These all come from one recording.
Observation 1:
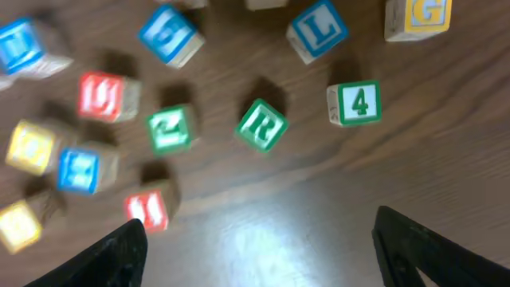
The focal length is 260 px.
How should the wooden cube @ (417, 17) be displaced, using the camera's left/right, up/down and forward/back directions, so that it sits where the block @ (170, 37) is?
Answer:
Left by 6.6 inches; down by 0.4 inches; forward by 0.3 inches
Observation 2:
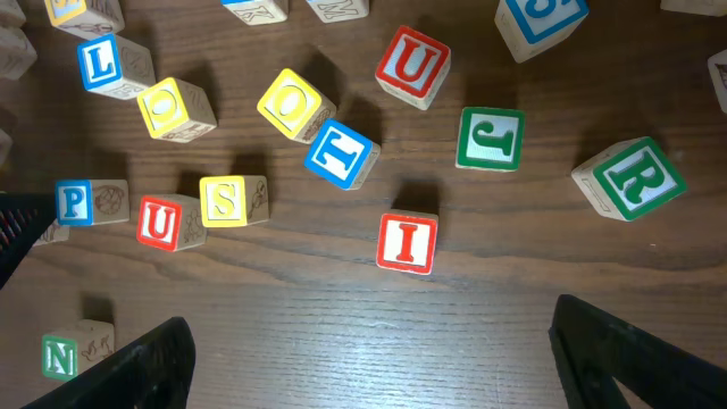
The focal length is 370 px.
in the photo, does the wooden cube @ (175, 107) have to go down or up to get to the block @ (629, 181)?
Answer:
Down
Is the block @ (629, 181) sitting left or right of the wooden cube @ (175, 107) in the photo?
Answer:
Right
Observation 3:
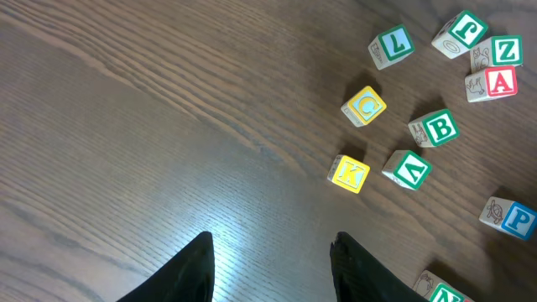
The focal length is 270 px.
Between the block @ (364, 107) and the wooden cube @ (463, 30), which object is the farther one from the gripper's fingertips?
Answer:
The wooden cube
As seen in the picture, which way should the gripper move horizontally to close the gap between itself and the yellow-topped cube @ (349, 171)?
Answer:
Right
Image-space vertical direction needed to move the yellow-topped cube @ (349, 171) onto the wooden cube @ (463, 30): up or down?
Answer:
Up
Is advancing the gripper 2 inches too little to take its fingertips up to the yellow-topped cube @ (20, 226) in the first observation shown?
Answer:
Yep
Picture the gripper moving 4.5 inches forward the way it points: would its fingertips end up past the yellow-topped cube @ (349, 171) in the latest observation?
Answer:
Nope
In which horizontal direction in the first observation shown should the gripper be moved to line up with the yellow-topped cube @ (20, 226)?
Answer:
Left
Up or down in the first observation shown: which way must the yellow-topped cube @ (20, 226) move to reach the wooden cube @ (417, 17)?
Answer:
Up
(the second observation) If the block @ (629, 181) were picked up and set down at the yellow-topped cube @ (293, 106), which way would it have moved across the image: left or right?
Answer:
Left
